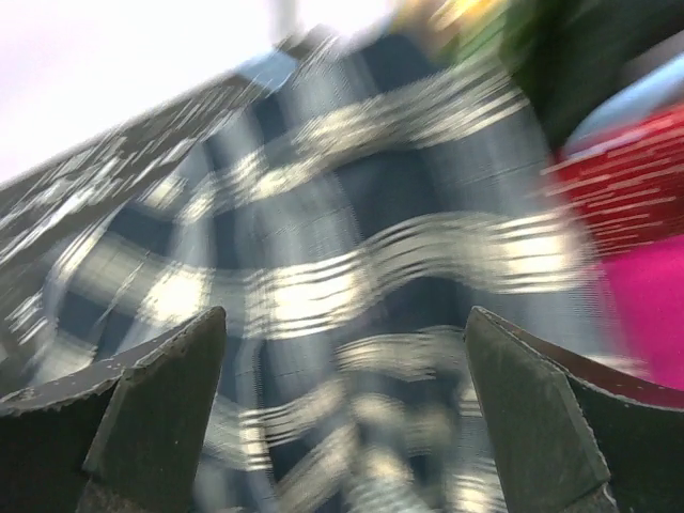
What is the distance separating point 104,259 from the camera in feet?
1.122

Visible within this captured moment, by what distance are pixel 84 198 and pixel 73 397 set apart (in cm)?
61.0

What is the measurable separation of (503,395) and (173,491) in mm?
89

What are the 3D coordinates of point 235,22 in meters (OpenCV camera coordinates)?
(-0.204, -0.440, 0.765)

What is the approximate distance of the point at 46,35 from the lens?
57.8 centimetres

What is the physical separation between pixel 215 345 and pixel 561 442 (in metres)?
0.103

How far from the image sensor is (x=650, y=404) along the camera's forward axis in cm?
6.2

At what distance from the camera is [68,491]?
6.8 centimetres

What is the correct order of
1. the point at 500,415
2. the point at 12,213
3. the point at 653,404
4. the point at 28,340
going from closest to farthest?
the point at 653,404
the point at 500,415
the point at 28,340
the point at 12,213

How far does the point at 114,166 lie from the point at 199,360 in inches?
23.47

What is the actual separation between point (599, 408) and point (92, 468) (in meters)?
0.087

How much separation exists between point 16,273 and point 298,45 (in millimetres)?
581

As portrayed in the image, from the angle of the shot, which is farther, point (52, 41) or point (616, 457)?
point (52, 41)

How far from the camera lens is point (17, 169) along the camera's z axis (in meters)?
0.606

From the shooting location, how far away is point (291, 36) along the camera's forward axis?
2.563ft

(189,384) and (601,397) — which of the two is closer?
(601,397)

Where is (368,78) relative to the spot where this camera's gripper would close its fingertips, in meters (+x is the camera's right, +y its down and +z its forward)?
(0.017, -0.147, 0.142)

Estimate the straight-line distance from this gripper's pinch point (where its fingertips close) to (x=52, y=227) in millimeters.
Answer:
568

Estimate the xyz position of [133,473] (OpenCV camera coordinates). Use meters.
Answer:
(-0.044, 0.044, 0.086)

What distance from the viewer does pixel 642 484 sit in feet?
0.202

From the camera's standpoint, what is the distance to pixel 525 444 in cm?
9.8

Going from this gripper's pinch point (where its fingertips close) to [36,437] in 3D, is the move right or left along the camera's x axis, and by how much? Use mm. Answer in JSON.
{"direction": "left", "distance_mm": 43}

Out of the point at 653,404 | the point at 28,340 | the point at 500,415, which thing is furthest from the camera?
the point at 28,340

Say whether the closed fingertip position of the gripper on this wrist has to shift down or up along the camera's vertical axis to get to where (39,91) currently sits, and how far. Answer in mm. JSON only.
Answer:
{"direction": "up", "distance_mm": 269}

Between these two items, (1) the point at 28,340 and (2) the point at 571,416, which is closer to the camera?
(2) the point at 571,416

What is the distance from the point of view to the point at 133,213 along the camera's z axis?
1.159 feet

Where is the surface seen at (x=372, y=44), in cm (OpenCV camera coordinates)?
(1.8, -15.0, 28.9)
